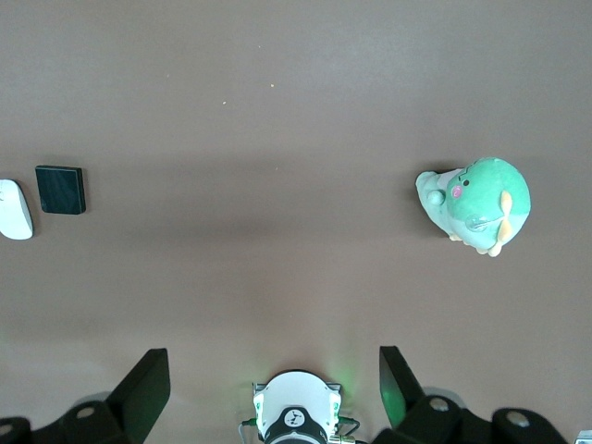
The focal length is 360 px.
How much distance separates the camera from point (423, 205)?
59.3 cm

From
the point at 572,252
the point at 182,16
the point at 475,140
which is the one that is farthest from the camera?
the point at 572,252

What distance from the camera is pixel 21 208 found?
635 millimetres

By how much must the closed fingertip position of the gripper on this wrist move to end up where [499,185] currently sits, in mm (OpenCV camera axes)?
(263, -107, 281)

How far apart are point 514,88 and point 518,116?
0.045 metres

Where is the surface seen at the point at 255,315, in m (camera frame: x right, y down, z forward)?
(-0.084, 0.184, 0.713)

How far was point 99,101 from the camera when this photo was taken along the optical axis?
587 mm

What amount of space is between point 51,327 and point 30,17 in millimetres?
573

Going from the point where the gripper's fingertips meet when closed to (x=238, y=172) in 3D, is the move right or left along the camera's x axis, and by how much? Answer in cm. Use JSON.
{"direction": "left", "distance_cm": 9.3}

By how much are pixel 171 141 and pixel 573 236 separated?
2.413 ft

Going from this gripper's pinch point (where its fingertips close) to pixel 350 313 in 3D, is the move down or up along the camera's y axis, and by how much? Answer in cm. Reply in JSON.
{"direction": "down", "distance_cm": 11.7}

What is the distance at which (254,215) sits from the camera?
0.646 meters

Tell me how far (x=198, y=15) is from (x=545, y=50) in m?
0.538

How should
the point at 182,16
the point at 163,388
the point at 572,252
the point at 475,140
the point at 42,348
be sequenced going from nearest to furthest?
the point at 163,388, the point at 182,16, the point at 475,140, the point at 572,252, the point at 42,348

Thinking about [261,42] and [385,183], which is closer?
[261,42]

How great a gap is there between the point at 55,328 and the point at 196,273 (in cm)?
33.3

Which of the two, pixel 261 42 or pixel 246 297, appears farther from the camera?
pixel 246 297

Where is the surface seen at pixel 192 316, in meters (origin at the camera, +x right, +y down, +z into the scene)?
(-0.211, 0.187, 0.716)

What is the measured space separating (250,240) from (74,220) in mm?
327

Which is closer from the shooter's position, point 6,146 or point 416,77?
point 416,77

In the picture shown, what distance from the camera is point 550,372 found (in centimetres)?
74.1

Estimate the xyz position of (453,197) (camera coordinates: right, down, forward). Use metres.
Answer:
(0.211, -0.035, 0.484)

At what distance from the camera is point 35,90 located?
583mm

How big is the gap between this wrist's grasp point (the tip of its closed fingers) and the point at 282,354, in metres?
0.616

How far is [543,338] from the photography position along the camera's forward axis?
2.342 feet

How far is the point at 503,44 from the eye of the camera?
21.54 inches

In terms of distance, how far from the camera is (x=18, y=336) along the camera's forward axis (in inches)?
29.13
